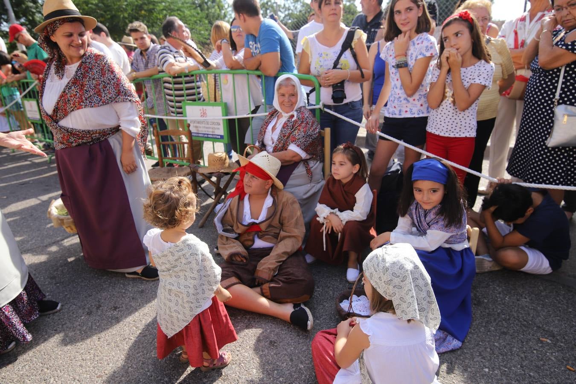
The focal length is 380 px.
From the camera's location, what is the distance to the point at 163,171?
433 centimetres

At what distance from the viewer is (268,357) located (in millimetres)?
2248

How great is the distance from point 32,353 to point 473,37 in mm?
3770

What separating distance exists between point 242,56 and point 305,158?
1.81 metres

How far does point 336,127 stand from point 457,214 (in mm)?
1818

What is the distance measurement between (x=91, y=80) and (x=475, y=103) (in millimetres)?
2959

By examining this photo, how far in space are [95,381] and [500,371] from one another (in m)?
2.26

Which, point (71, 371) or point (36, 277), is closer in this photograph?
point (71, 371)

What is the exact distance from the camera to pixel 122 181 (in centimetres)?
298

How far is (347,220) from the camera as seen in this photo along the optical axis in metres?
3.00

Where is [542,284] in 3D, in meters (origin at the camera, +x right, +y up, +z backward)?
(1.92, -0.70, -2.84)

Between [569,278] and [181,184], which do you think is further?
[569,278]

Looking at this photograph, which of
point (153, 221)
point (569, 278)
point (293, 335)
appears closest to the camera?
point (153, 221)

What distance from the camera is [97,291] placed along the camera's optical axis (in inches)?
117

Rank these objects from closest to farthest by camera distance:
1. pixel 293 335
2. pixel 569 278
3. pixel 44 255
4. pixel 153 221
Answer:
pixel 153 221 < pixel 293 335 < pixel 569 278 < pixel 44 255

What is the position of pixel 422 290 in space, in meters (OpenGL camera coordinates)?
(0.53, -0.39, -1.47)

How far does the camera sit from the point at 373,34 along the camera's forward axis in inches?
209

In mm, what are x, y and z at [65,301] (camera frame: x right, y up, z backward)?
(-1682, -826, -2838)

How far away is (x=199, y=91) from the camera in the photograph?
193 inches

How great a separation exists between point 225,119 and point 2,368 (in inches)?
118

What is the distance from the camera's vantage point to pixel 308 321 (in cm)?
241

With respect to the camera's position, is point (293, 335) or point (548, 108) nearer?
point (293, 335)

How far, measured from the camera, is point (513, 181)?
3.23 m
